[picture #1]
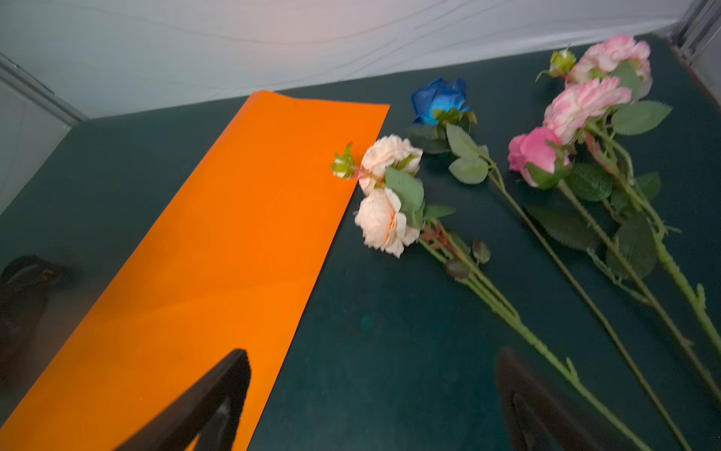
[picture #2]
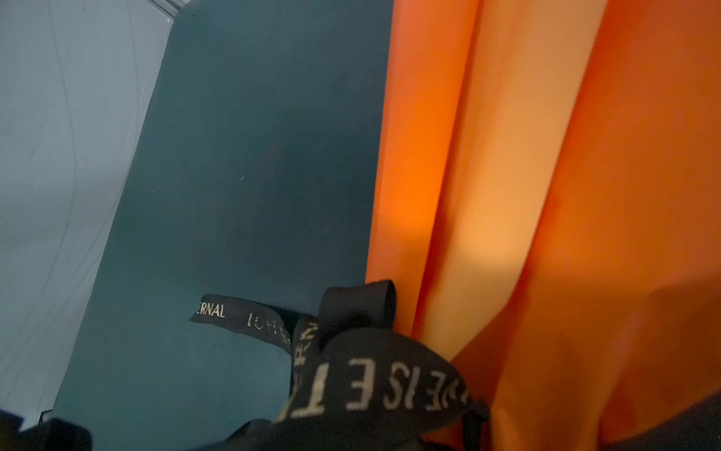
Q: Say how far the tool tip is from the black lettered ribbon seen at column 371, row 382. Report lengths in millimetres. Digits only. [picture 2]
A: 41
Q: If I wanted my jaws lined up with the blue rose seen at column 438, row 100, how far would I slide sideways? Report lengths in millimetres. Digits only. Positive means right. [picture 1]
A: 95
